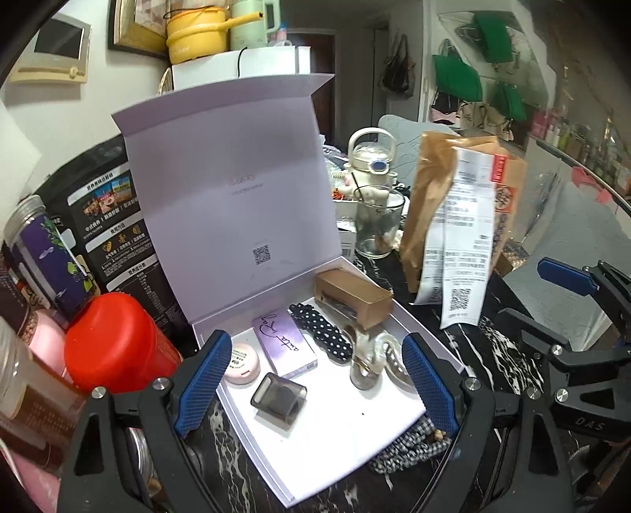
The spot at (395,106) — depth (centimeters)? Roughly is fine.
185 cm
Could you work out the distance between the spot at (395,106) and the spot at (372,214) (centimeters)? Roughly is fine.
218 cm
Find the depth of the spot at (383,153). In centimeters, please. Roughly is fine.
42 cm
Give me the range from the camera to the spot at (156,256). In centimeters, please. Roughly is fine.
22 cm
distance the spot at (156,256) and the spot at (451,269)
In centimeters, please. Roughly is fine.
36 cm
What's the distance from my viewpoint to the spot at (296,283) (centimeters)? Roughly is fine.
31 cm
